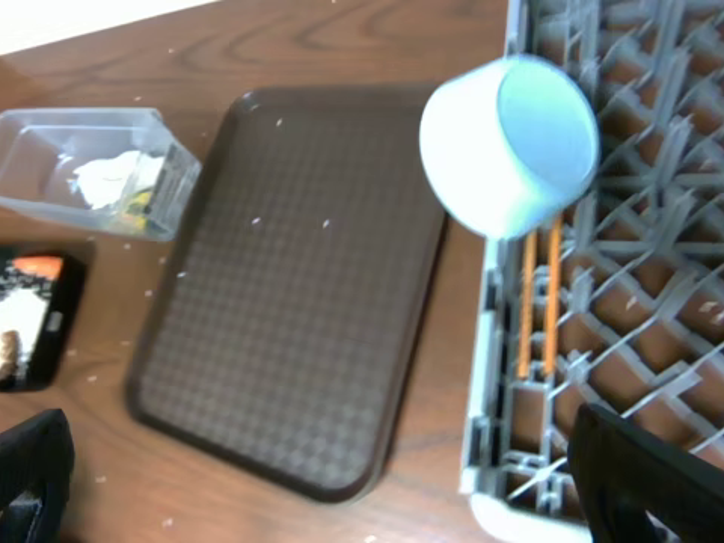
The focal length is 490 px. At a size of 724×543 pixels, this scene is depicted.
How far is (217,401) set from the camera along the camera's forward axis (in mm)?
473

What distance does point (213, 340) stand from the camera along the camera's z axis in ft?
1.637

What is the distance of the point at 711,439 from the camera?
32.5cm

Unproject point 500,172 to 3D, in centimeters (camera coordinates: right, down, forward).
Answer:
(7.9, -5.8, 29.2)

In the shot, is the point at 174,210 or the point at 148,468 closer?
the point at 148,468

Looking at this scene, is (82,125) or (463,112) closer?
(463,112)

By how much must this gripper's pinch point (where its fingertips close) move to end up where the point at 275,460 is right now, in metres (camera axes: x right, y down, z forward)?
(-0.070, 0.136, 0.340)

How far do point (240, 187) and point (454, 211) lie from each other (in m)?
0.313

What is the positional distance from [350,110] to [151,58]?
0.375m

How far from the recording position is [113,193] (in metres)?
0.570

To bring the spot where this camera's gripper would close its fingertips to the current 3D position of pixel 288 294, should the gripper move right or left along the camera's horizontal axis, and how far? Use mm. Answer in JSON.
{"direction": "left", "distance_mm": 66}

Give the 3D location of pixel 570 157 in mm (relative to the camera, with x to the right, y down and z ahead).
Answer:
(126, -69, 307)

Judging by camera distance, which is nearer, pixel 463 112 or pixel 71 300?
pixel 463 112

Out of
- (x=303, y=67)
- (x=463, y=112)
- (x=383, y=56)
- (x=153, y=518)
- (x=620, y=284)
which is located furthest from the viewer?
(x=303, y=67)

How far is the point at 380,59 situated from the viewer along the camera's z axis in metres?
0.549

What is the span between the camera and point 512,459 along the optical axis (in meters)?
0.368

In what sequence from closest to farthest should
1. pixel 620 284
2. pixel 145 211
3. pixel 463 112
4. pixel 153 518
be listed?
pixel 463 112
pixel 620 284
pixel 153 518
pixel 145 211

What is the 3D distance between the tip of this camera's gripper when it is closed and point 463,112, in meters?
0.251

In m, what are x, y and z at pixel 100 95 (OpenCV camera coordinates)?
(-0.404, -0.272, 0.720)

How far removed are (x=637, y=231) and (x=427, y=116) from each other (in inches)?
7.65

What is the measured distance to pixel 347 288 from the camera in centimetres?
46.6

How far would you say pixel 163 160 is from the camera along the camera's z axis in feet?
1.710

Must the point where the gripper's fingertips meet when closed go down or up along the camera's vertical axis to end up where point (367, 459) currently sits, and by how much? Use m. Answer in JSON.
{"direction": "down", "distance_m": 0.122}

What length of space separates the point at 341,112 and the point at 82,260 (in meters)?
0.386

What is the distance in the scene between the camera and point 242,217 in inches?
21.20

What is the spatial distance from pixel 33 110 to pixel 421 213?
528 millimetres

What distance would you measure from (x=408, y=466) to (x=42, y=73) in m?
0.880
